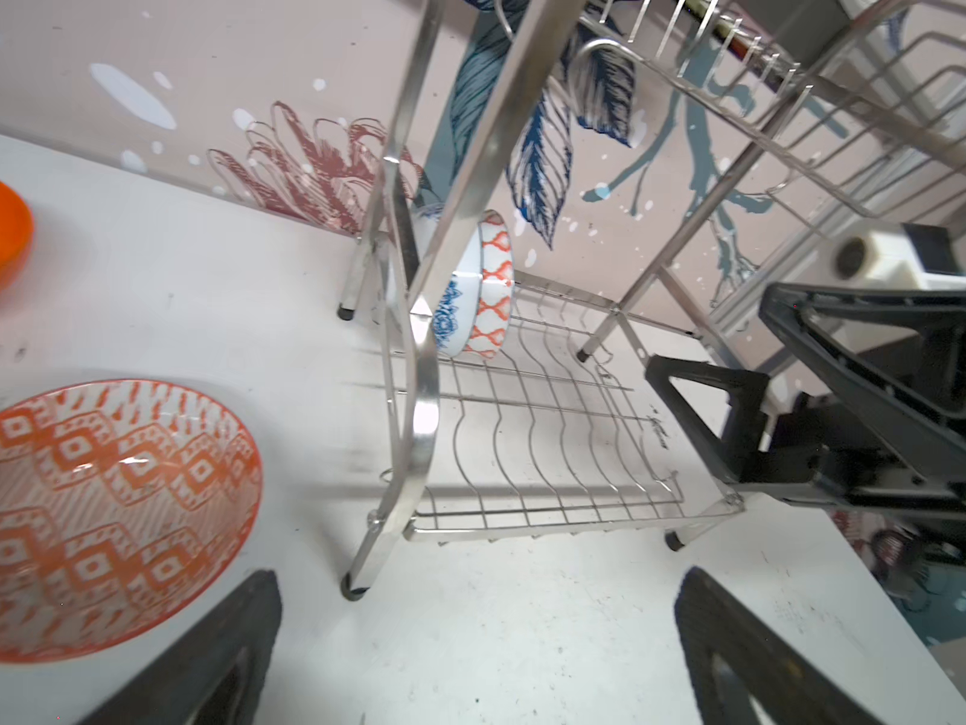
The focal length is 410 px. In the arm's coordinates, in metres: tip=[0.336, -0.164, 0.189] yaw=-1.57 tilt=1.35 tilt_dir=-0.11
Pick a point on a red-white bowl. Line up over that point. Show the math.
Red-white bowl: pixel (73, 502)
Where the gripper would land: below the picture
Error right in the picture ≈ -0.139 m
Error up in the picture ≈ 0.073 m
Picture right, in the arm's axes = (cos(yaw), sin(yaw)) = (cos(-1.57), sin(-1.57)) = (0.001, -1.000)
Picture up, in the arm's axes = (-sin(yaw), cos(yaw)) = (1.000, 0.001)
Move = error right × picture right + error up × picture up = -0.139 × (0.001, -1.000) + 0.073 × (1.000, 0.001) = (0.073, 0.139) m
Target = tip + move = (0.336, -0.164) + (0.073, 0.139) = (0.409, -0.025) m
Length of the move = √(0.073² + 0.139²) = 0.157 m
Already lined up (within 0.02 m)? 0.157 ≥ 0.02, so no
